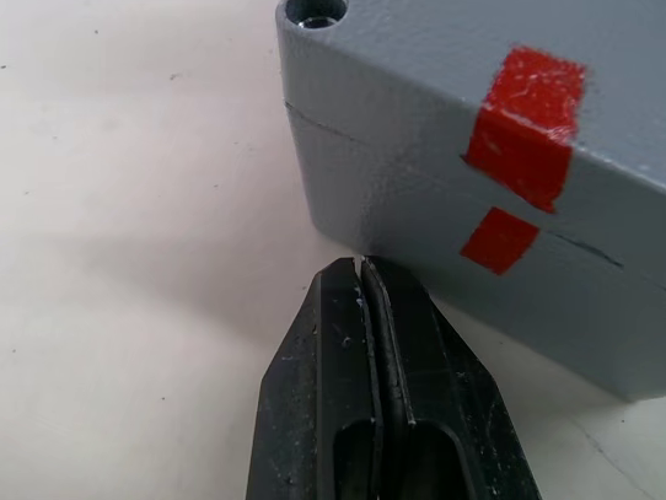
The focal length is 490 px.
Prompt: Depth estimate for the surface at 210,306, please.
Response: 9.9 centimetres.

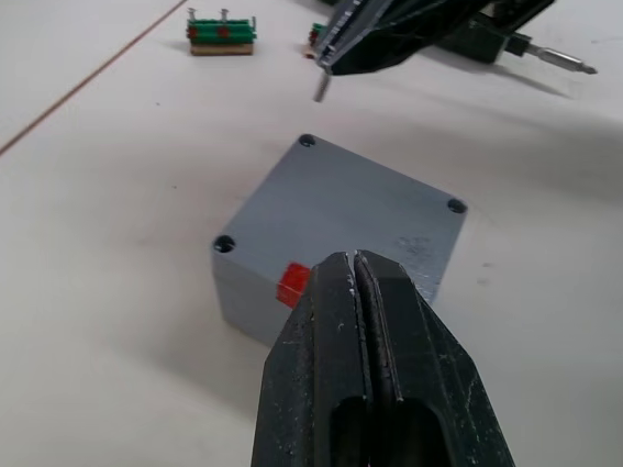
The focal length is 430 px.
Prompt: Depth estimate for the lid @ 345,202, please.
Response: 16.4 centimetres.

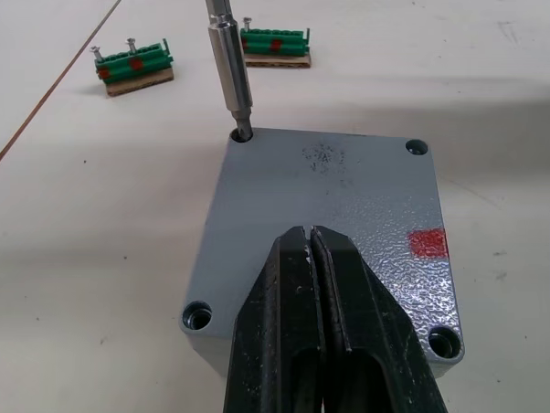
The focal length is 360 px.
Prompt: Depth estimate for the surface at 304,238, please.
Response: 9.3 centimetres.

